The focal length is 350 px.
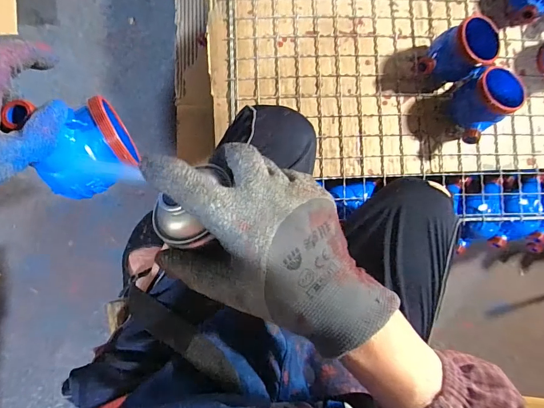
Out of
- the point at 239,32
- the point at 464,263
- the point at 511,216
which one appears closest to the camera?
the point at 239,32

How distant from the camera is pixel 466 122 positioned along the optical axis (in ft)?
1.983

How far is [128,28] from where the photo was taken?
76.1 cm

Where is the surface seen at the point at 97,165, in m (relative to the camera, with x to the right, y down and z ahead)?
(-0.157, -0.035, 0.307)

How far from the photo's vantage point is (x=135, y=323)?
393 millimetres

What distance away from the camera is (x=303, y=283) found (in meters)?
0.211

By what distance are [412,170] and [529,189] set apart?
0.242 metres

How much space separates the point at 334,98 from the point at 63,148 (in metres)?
0.456

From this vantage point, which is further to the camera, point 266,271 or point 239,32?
point 239,32

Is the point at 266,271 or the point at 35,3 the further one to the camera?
the point at 35,3

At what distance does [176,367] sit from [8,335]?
527 millimetres

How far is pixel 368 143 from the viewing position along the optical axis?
62.8 cm

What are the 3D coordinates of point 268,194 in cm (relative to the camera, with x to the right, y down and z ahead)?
(-0.2, -0.6, 21.1)

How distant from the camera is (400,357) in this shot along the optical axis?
0.758ft

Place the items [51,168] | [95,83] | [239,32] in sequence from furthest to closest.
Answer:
1. [95,83]
2. [239,32]
3. [51,168]

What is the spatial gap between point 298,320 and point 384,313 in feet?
0.182

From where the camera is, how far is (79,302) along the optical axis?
0.705 m

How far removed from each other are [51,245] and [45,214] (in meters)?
0.064

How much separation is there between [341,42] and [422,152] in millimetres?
238

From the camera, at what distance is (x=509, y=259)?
2.833 ft

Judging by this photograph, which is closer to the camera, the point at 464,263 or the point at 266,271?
the point at 266,271

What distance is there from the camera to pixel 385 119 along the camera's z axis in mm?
635

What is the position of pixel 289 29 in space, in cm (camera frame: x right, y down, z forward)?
(2.9, -30.3, 62.0)
